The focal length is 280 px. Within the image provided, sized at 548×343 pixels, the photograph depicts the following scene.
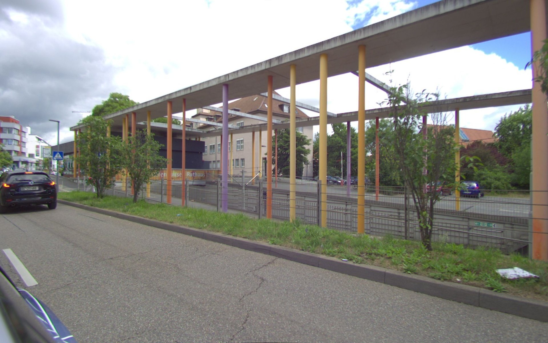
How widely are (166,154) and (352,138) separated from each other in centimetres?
4505

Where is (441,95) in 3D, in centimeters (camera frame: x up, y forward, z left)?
(105, 413, -248)

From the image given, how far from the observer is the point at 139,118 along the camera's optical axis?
23712mm

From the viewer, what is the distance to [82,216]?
1072cm

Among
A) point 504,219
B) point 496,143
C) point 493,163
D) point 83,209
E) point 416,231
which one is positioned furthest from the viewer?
point 496,143

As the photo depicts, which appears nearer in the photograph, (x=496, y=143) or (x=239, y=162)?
(x=496, y=143)

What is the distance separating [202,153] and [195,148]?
3.79 ft

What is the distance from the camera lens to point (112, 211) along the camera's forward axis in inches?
409

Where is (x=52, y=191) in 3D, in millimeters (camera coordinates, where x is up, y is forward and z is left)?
(-801, 11515, 8802)

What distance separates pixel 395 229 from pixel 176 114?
17.6 meters

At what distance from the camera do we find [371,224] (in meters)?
20.2

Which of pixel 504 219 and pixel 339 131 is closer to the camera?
pixel 504 219

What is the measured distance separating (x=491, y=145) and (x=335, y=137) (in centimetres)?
2433

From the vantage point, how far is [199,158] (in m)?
36.6

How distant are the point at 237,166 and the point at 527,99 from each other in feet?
147

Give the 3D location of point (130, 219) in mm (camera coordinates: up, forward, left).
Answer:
(-1482, 8877, 4352)

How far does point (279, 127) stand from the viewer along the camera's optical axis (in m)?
27.0

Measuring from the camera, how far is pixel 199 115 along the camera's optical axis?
68.2 m

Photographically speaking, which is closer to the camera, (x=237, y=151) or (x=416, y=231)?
(x=416, y=231)

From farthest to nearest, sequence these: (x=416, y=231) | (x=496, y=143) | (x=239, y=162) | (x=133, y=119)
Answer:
(x=239, y=162) → (x=496, y=143) → (x=133, y=119) → (x=416, y=231)

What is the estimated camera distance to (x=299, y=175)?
5206 cm

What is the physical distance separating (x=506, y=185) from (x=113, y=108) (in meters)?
65.5

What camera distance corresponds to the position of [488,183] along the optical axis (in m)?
29.4
